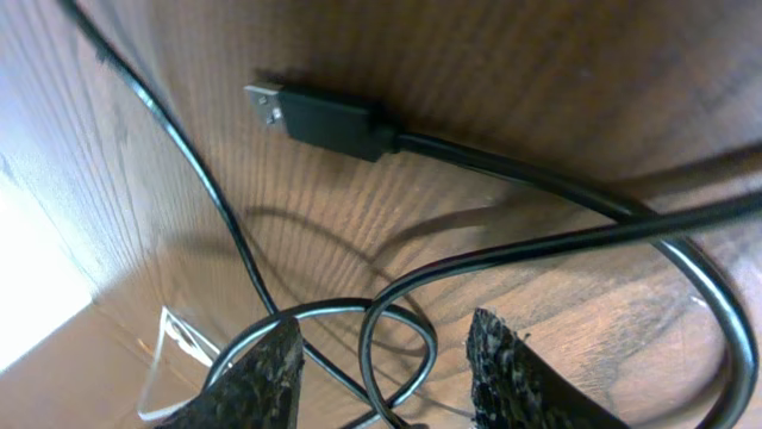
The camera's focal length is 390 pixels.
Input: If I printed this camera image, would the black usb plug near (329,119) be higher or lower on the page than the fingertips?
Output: In the camera image, the black usb plug near (329,119) appears higher than the fingertips.
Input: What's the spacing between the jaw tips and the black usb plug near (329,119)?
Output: It's 0.059 metres.
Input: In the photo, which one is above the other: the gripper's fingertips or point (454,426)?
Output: The gripper's fingertips appear above point (454,426) in the photo.
